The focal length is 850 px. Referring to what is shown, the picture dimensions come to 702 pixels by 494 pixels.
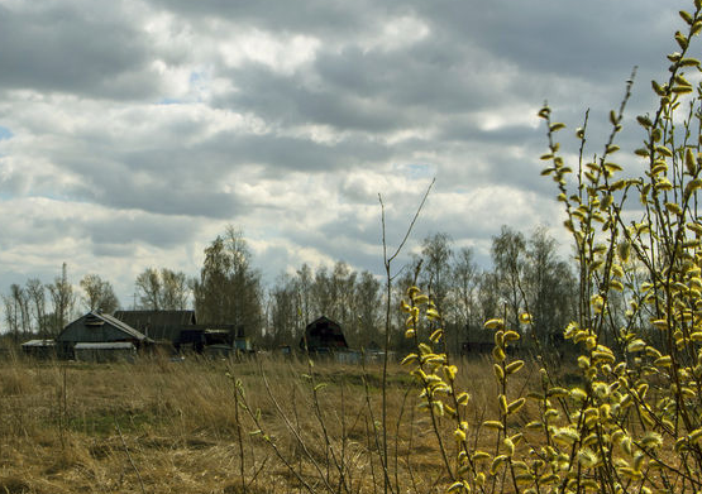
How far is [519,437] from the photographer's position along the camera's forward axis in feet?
6.43

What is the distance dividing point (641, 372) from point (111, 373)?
13.7 m

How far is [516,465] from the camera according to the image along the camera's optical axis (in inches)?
78.6

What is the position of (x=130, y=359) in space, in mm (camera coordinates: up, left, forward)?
(-2447, 4775, 17988)

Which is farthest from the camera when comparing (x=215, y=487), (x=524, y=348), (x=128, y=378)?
(x=128, y=378)

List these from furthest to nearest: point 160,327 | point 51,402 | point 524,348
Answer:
point 160,327 → point 51,402 → point 524,348

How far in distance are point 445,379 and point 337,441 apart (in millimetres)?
5120

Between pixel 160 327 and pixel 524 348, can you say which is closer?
pixel 524 348

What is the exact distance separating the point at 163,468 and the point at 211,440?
4.18ft

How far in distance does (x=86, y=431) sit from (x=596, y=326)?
292 inches

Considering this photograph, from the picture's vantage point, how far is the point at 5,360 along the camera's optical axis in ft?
40.7

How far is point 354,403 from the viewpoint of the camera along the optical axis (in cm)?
1010

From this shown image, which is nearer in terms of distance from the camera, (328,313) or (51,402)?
(328,313)

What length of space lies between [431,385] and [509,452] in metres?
0.23

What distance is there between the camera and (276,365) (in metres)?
10.7

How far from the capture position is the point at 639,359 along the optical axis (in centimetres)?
224

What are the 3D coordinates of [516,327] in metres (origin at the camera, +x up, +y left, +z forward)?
(-0.24, -0.48, 2.50)

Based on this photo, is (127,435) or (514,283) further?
(127,435)

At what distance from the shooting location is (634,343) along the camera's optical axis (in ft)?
6.27

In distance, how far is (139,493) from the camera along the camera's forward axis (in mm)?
6019

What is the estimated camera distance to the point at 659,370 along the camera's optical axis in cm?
209

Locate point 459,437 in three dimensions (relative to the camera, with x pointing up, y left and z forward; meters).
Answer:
(-0.44, -0.25, 1.97)

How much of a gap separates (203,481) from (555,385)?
4889 millimetres
